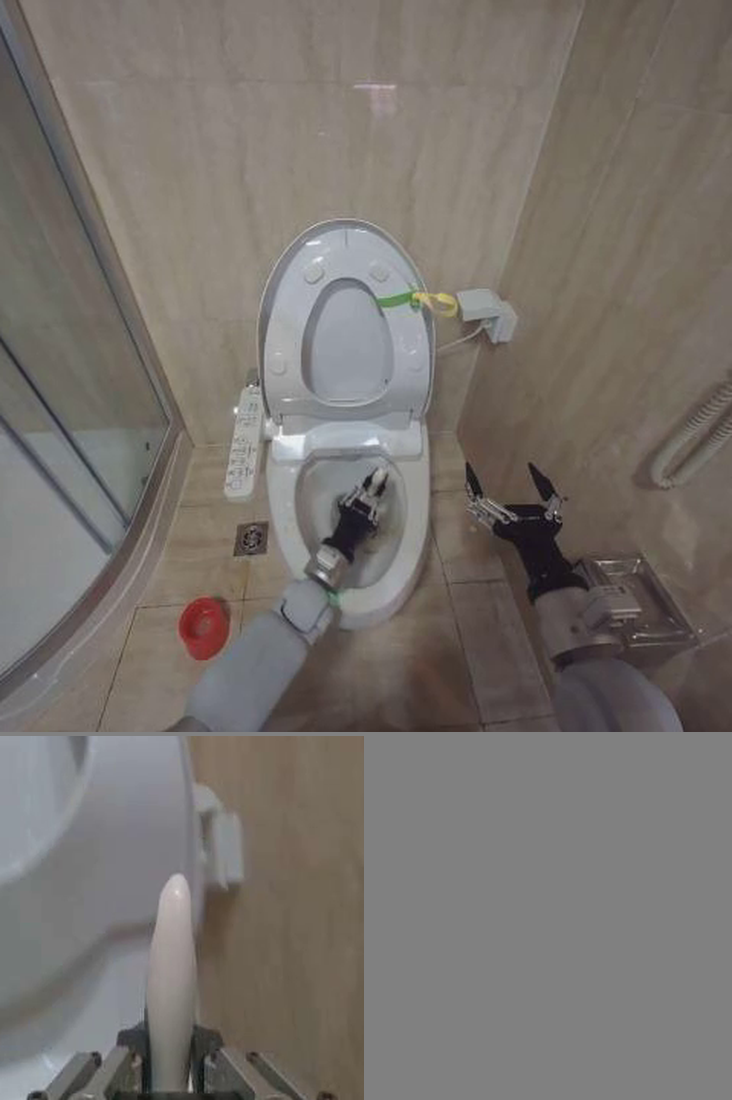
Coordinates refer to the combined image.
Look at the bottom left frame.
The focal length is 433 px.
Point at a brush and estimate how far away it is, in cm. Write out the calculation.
Pixel: (172, 975)
Opposite edges: (147, 982), (196, 982)
Span in the image = 196 - 147 = 49 px
Actual span ≈ 2.1 cm
Distance from the camera = focal length × actual span / span in the image = 433 × 2.1 / 49 = 18.6 cm
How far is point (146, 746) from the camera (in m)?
0.372
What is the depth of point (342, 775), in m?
0.594
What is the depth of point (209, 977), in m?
0.838
